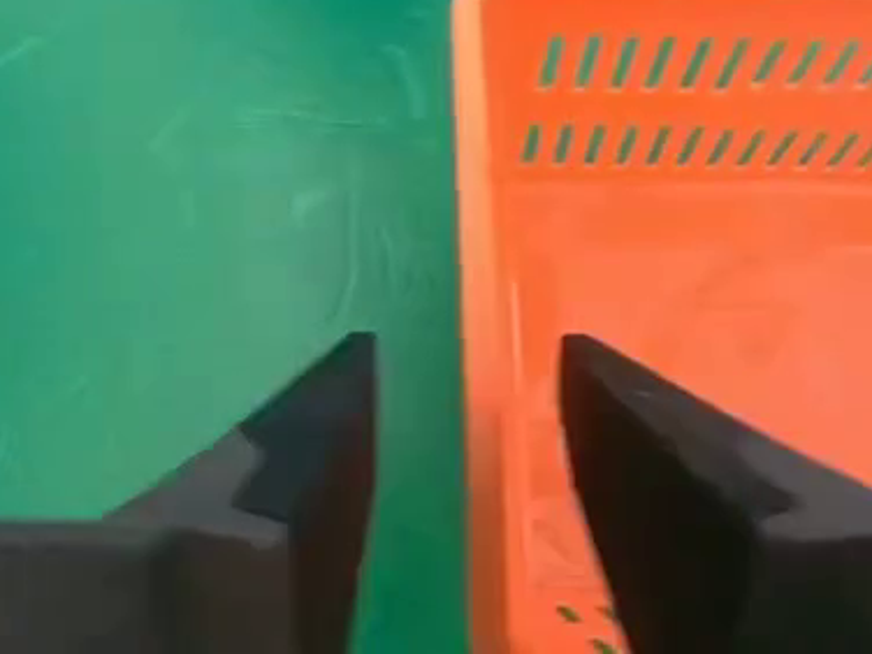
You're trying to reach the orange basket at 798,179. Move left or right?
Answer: right
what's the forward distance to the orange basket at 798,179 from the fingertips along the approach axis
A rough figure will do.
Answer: about 0.06 meters
